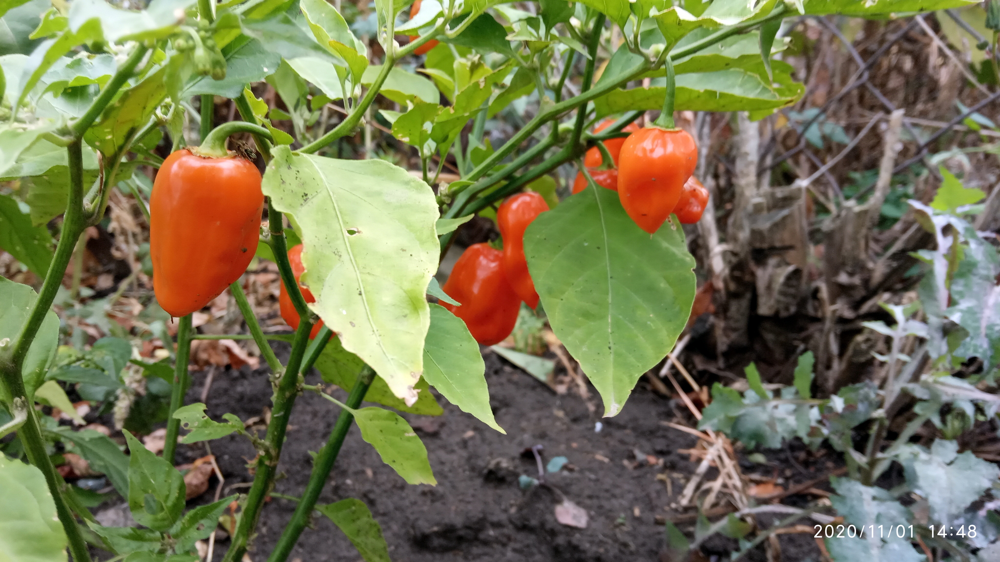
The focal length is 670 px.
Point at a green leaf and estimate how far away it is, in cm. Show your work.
Location: (364, 255)
Endpoints: (322, 157), (416, 397)
Size in pixels = √((416 - 322)² + (397 - 157)²) = 258 px
Real size ≈ 7.3 cm
Depth = focal length · real size / size in pixels = 670 · 7.3 / 258 = 19.0 cm
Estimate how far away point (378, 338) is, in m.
0.179
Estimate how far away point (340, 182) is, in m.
0.198
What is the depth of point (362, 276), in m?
0.187
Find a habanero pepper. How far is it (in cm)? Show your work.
Location: (203, 223)
Endpoints: (181, 315), (225, 125)
Size in pixels = √((225 - 181)² + (315 - 125)²) = 195 px
Real size ≈ 6.0 cm
Depth = focal length · real size / size in pixels = 670 · 6.0 / 195 = 20.6 cm
